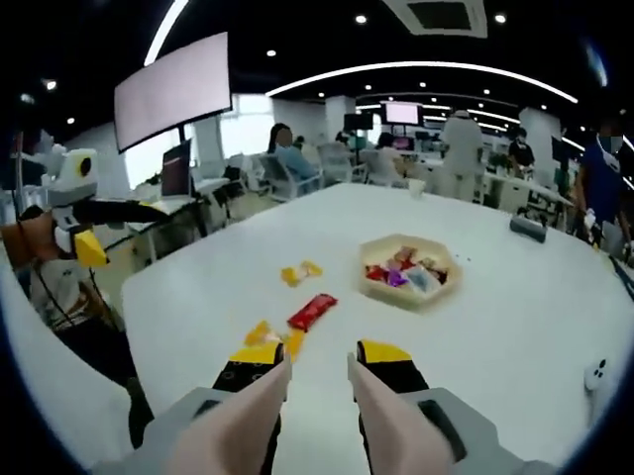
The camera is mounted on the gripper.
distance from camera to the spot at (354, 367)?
8.2 cm
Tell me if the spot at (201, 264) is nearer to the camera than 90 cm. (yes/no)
yes
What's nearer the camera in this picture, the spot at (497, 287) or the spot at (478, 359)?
the spot at (478, 359)
